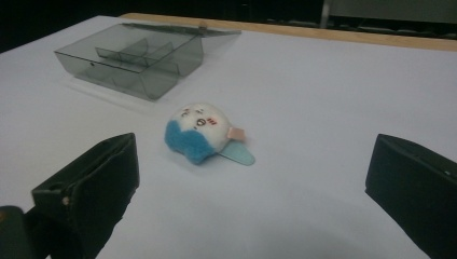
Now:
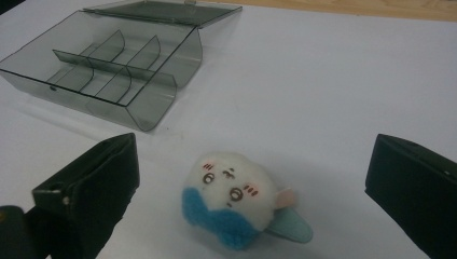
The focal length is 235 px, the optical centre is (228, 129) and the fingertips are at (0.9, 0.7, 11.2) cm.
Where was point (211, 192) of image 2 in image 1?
[185, 120]
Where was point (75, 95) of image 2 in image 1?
[106, 67]
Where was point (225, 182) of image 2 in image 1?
[196, 115]
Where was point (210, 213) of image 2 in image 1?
[182, 132]
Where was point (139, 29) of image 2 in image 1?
[160, 40]
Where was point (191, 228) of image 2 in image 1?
[169, 153]
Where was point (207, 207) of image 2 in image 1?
[180, 129]
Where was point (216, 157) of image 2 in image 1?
[193, 104]
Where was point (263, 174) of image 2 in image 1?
[222, 114]
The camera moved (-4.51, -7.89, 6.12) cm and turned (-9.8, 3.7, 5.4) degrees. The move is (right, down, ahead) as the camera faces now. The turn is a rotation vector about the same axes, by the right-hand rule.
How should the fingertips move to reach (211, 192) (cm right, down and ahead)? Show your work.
Same point in image 1: (185, 120)
Lens distortion: small
Without the rotation = (185, 120) rotated by (9.8, -3.7, -5.4) degrees = (165, 84)
Disparity in y = 84 - 192 = -108 px
Pixels from centre = 84 - 129 = -45 px
Depth = (focal length * move down - pixels from centre * move ahead) / disparity = (235 * (-7.89) - (-45) * 6.12) / (-108) = (-1854.15 - (-275.4)) / (-108) = -1578.75 / (-108) = 14.6 cm
Right of the camera = (x - centre x) * depth / focal length = (211 - 228) * 14.6 / 235 = -1.1 cm
Down from the camera = (y - centre y) * depth / focal length = (192 - 129) * 14.6 / 235 = 3.9 cm
From the fingertips = (right, down, depth) - fingertips = (-1.1, 3.9, 14.6) - (0.9, 0.7, 11.2) = (-2.0, 3.2, 3.4) cm
Between the fingers? no
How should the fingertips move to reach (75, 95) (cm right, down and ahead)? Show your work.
Same point in image 1: (106, 67)
Lens distortion: small
Without the rotation = (106, 67) rotated by (9.8, -3.7, -5.4) degrees = (70, 32)
Disparity in y = 32 - 95 = -63 px
Pixels from centre = 32 - 129 = -97 px
Depth = (focal length * move down - pixels from centre * move ahead) / disparity = (235 * (-7.89) - (-97) * 6.12) / (-63) = (-1854.15 - (-593.64)) / (-63) = -1260.51 / (-63) = 20.0 cm
Right of the camera = (x - centre x) * depth / focal length = (75 - 228) * 20.0 / 235 = -13.0 cm
Down from the camera = (y - centre y) * depth / focal length = (95 - 129) * 20.0 / 235 = -2.9 cm
From the fingertips = (right, down, depth) - fingertips = (-13.0, -2.9, 20.0) - (0.9, 0.7, 11.2) = (-13.9, -3.6, 8.8) cm
Between the fingers? no
